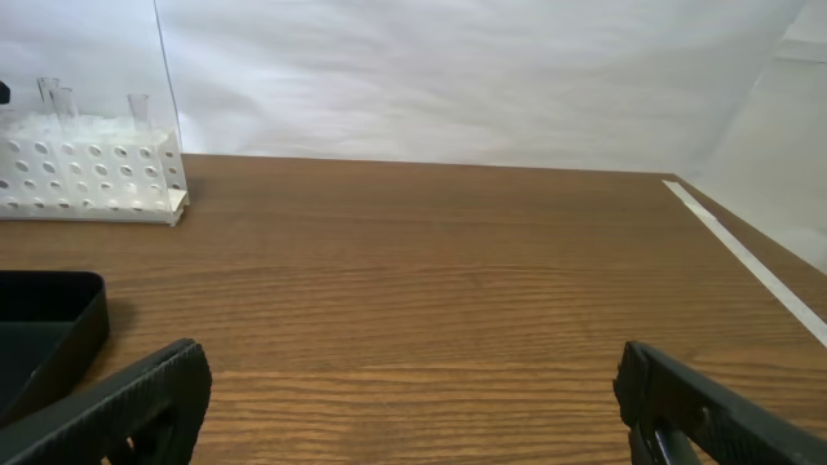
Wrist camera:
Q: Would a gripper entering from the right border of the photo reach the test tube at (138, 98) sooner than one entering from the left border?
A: No.
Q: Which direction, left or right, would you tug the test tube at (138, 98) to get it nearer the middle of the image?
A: Right.
